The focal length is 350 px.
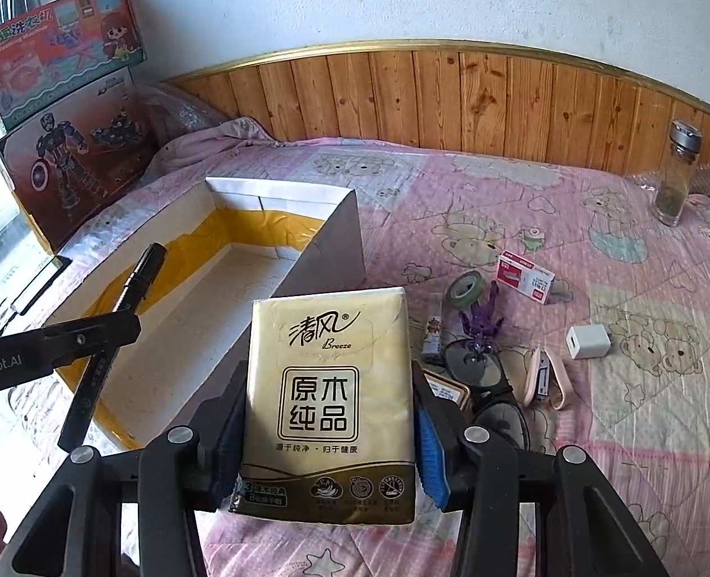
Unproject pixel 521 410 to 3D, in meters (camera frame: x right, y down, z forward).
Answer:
(0.152, 0.110, 0.272)

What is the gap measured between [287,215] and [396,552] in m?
0.36

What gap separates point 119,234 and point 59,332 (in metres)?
0.62

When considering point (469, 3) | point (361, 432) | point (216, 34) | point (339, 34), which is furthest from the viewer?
point (216, 34)

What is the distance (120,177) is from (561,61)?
1067 mm

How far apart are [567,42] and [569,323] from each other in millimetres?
509

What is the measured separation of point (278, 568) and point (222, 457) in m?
0.21

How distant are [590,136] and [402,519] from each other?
72.7cm

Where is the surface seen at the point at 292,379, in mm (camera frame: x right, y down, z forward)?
(-18, 27, 98)

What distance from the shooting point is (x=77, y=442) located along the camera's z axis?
0.390 ft

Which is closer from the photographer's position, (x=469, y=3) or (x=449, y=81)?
(x=469, y=3)

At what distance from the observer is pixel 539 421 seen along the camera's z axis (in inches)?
10.20

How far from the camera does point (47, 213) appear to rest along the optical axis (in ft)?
1.80

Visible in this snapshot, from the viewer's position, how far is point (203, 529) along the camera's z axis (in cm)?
21.4

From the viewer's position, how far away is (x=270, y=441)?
0.09 m

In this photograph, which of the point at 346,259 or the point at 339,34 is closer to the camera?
the point at 346,259

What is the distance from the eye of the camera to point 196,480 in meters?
0.06

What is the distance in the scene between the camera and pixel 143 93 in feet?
2.36

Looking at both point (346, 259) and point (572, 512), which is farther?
point (346, 259)

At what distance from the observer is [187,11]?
57.9 cm

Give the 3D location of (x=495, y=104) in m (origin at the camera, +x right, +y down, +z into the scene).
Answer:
(0.279, -0.351, 0.559)

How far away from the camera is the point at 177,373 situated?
34.0cm

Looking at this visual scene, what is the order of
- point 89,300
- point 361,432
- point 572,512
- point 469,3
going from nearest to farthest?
point 572,512
point 361,432
point 89,300
point 469,3
